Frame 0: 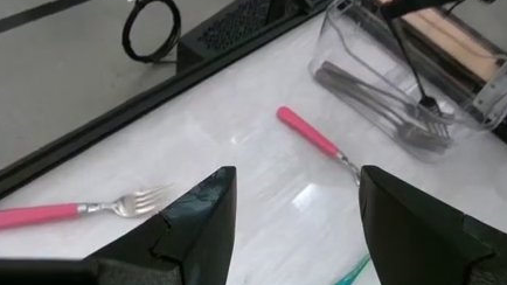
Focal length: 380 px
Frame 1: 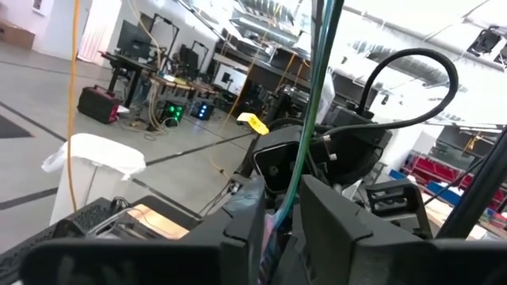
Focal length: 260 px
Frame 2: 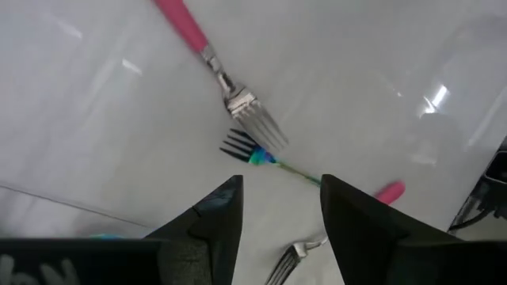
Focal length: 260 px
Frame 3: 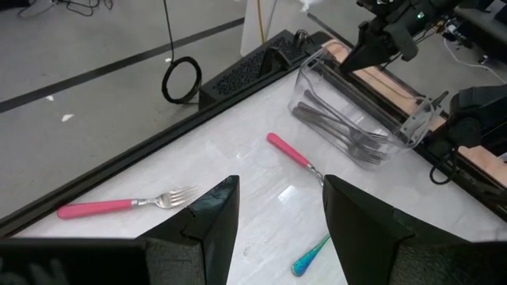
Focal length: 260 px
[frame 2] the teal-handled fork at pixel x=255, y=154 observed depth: 22.6cm
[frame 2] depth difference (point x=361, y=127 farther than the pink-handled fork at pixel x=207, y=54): 6.8cm
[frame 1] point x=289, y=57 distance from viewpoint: 587.4cm
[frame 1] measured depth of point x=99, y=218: 111.0cm
